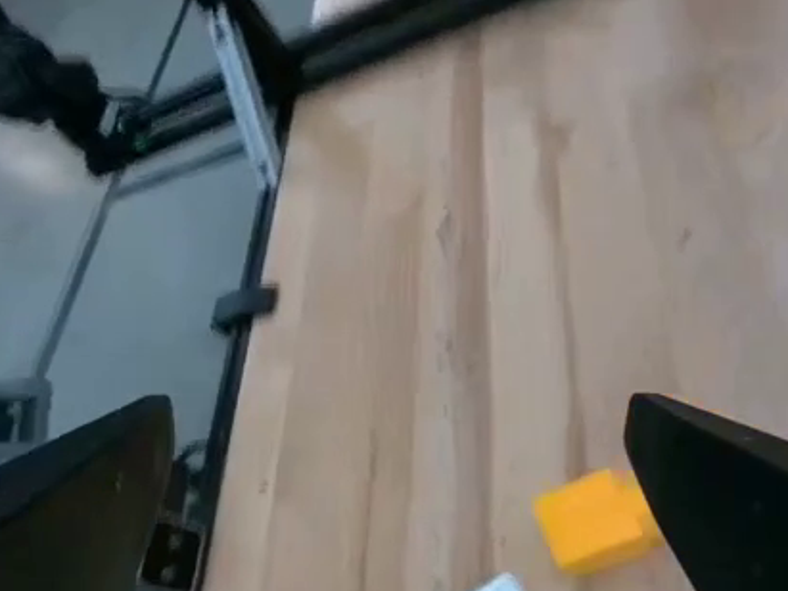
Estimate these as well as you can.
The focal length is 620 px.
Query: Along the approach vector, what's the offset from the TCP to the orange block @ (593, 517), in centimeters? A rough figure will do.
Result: Around 12 cm.
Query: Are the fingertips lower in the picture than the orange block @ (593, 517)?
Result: No.
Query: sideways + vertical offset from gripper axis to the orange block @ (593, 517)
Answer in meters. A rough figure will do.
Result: 0.10 m to the right; 0.11 m down.
